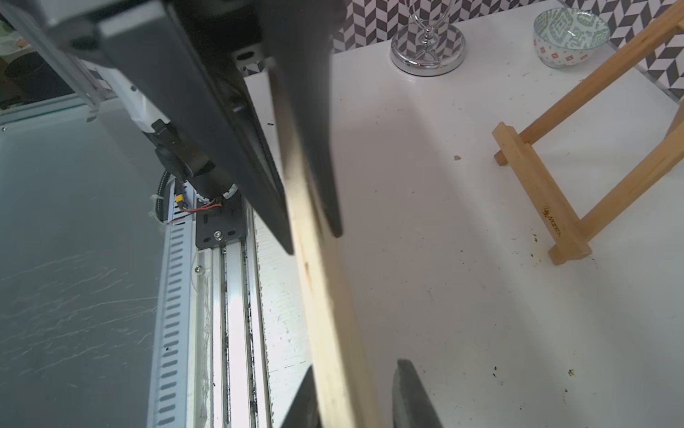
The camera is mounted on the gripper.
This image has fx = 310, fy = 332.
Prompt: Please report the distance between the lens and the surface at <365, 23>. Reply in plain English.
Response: Its depth is about 62.5 cm.

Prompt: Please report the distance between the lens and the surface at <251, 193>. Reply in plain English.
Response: Its depth is about 10.9 cm.

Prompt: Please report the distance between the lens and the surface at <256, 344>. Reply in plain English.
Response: Its depth is about 36.8 cm.

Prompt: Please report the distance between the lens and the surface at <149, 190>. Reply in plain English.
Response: Its depth is about 48.5 cm.

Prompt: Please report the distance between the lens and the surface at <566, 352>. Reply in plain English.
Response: Its depth is about 35.0 cm.

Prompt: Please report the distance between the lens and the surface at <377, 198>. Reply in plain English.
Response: Its depth is about 45.7 cm.

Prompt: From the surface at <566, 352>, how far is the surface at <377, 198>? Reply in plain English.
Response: I get 27.2 cm.

